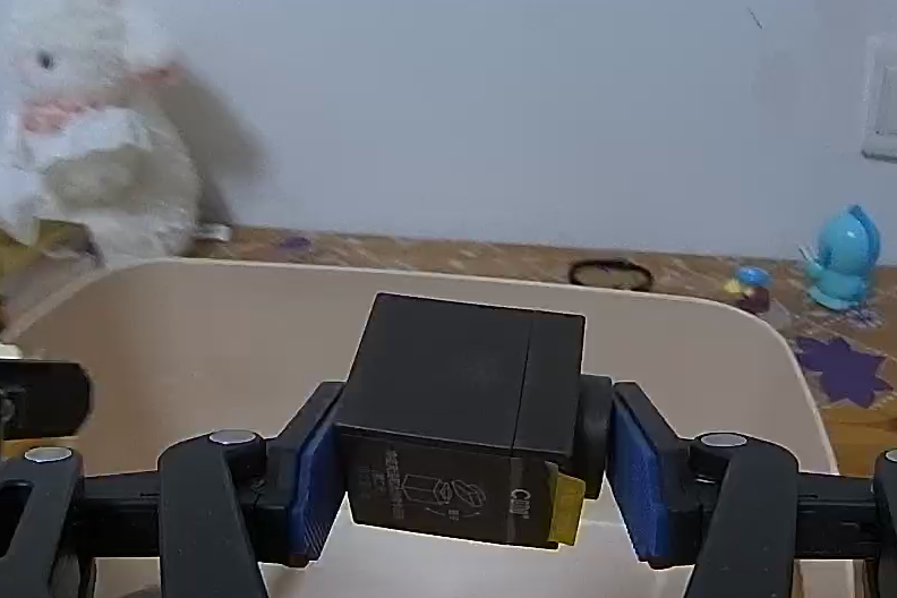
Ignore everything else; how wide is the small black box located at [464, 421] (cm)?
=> Around 3.5 cm
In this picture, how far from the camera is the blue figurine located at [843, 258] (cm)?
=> Around 54.2 cm
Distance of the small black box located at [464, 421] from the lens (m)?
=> Around 0.122 m
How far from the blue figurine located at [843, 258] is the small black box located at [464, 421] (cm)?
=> Around 48.8 cm
